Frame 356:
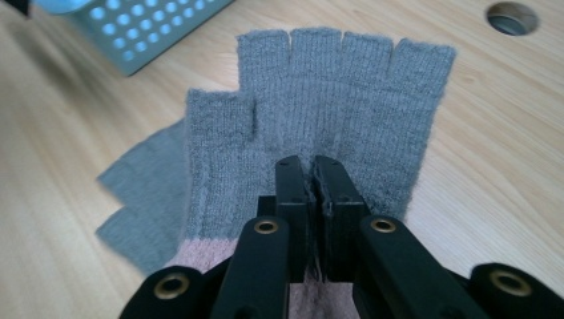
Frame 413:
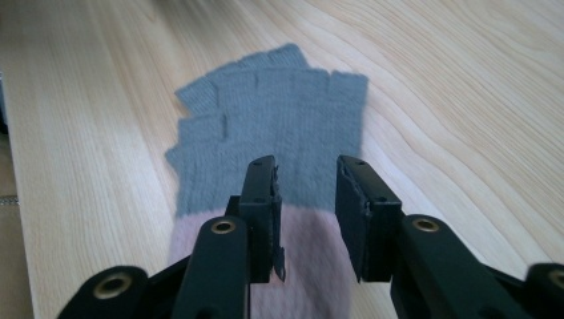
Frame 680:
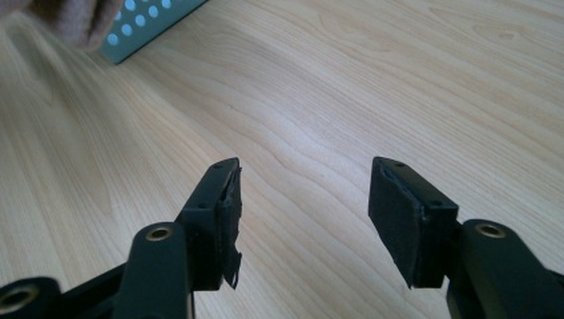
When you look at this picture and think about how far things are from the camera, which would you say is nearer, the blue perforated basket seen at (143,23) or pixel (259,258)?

Pixel (259,258)

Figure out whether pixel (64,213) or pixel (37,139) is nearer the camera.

Pixel (64,213)

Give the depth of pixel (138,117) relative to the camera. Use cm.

23.3 centimeters

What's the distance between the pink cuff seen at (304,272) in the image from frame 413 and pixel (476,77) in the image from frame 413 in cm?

17.6 centimeters

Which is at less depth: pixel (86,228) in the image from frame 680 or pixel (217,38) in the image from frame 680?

Pixel (86,228) in the image from frame 680

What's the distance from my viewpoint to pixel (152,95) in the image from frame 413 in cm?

20.7 centimeters

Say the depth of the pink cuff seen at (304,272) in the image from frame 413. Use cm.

13.2 centimeters

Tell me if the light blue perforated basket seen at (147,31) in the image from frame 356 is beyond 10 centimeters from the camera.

Yes

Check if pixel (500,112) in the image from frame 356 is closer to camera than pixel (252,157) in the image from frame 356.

No

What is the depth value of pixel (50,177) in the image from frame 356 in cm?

25.0 centimeters

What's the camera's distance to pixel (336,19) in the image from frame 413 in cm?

22.8 centimeters

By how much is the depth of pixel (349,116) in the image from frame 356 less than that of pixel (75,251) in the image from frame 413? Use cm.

4.7 centimeters

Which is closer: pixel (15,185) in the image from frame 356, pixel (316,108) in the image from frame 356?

Pixel (316,108) in the image from frame 356

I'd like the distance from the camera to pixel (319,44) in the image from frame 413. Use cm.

21.7 centimeters

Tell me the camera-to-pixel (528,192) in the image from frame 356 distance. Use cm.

21.9 centimeters

